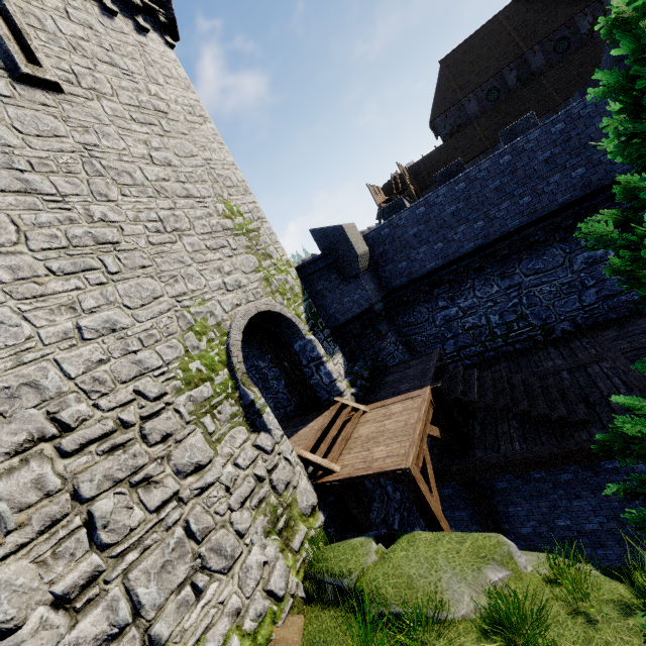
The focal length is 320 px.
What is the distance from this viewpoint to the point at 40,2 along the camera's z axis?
7070 millimetres

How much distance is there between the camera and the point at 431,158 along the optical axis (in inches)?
1352

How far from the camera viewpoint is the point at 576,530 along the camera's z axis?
27.1 ft

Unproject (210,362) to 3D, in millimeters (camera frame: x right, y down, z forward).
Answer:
(-2401, 851, 6891)

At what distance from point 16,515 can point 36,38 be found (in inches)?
350

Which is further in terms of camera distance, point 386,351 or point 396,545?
point 386,351

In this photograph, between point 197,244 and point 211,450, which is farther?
point 197,244

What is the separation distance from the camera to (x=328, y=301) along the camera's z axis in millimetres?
11773

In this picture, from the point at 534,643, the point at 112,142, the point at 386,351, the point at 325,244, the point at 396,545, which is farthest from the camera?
the point at 386,351

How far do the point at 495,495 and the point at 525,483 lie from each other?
0.89 meters

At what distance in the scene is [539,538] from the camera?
8.75 m

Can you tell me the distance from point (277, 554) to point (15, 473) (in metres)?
4.07

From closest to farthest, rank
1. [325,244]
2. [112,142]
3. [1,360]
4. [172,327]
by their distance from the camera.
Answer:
[1,360] → [172,327] → [112,142] → [325,244]

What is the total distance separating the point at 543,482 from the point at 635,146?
875cm

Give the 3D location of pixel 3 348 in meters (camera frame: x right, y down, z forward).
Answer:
(-4.30, 0.35, 4.35)

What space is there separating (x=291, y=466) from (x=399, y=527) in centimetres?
370

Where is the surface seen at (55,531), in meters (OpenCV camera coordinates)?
(-3.15, 2.45, 3.79)

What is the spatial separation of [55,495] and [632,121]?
653 centimetres

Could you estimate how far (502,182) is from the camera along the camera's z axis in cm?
1087

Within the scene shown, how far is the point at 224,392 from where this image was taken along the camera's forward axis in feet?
22.6

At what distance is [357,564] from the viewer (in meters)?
5.45

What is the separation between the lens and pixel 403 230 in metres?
12.6

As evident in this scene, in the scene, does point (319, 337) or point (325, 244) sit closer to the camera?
point (319, 337)
